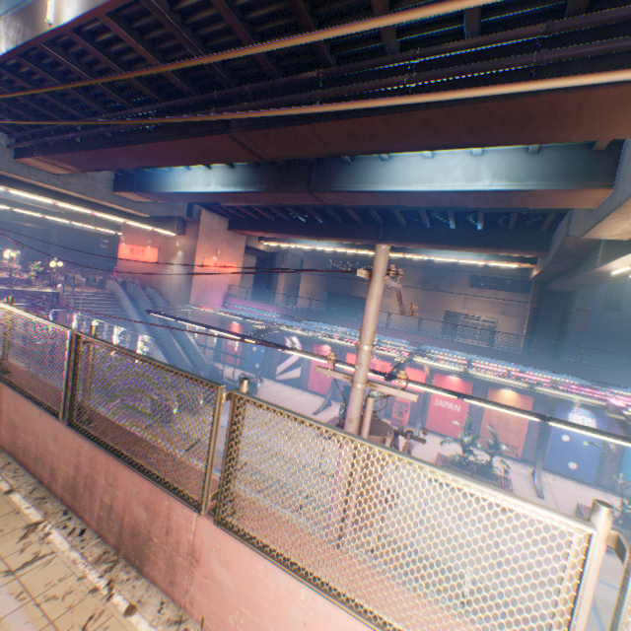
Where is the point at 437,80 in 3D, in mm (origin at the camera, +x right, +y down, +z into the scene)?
(2754, -5319, 7137)

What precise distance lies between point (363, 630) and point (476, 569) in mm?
13245

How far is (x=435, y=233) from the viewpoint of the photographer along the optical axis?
23.1m

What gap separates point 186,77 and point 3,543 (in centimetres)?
1239

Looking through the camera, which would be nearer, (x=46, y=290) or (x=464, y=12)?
(x=464, y=12)

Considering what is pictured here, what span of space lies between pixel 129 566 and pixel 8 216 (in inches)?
2454

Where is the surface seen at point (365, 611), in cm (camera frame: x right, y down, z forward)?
(34, 200, 212)

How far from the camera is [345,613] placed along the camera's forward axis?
87.2 inches

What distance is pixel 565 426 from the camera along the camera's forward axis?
9.10 m

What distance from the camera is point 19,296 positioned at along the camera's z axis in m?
23.0

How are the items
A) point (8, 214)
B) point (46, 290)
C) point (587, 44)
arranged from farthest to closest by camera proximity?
1. point (8, 214)
2. point (46, 290)
3. point (587, 44)

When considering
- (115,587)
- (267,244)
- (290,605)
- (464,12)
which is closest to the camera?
(290,605)

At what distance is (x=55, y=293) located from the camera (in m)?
24.7

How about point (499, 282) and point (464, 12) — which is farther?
point (499, 282)

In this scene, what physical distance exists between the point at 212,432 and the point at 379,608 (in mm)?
1719

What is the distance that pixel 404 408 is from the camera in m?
23.7

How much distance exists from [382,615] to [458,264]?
4480cm

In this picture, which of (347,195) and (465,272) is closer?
(347,195)

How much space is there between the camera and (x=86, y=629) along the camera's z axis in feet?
8.96

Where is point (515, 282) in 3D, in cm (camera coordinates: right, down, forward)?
(2504, -414, 3956)

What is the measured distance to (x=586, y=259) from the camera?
17.1 metres

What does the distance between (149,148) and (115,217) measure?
14.9 metres

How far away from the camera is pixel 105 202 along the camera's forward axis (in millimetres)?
22453
